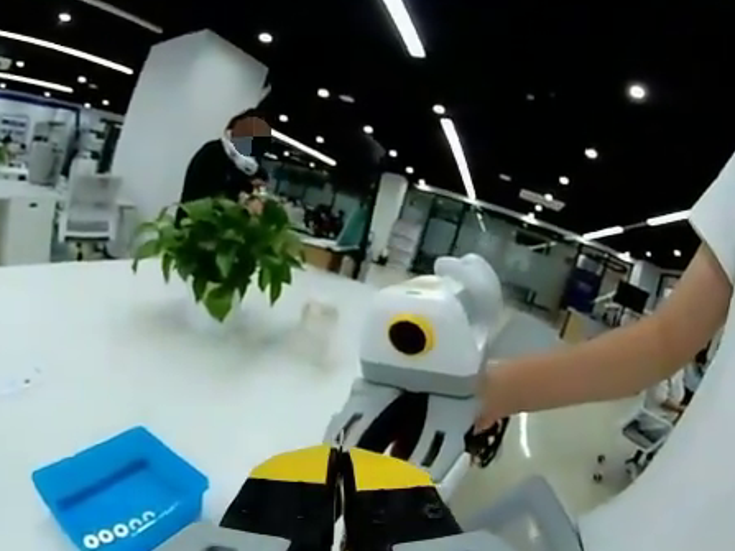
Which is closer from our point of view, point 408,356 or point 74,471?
point 408,356

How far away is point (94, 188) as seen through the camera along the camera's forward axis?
1.98 meters

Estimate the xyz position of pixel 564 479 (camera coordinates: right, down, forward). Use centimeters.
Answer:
(124.1, 124.1, 161.7)

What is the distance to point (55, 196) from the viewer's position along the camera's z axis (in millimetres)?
1686

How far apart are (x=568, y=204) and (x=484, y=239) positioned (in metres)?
2.08

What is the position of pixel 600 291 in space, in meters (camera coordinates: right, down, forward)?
(4.087, 0.277, 5.074)

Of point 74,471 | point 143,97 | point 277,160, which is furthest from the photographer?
point 277,160

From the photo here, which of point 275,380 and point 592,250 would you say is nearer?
point 275,380

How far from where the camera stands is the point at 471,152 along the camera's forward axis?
5063mm

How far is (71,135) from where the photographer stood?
3.47 metres

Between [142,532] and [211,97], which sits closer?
[142,532]

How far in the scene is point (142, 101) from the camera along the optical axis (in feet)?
8.90

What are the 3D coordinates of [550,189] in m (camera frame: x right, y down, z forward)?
(3.193, -1.475, 5.328)

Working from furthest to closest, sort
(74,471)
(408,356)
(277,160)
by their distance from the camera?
1. (277,160)
2. (74,471)
3. (408,356)

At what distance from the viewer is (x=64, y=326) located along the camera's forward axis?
0.50 metres

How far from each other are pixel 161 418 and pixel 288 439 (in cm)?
19.7

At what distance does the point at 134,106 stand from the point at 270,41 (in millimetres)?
1630

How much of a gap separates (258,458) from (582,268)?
6104 millimetres

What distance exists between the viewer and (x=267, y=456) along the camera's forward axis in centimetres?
42.9

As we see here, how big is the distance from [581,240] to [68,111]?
852.2 centimetres

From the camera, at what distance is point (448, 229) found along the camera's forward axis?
5.38m

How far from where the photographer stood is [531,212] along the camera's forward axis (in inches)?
211.79

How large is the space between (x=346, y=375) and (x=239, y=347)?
249mm
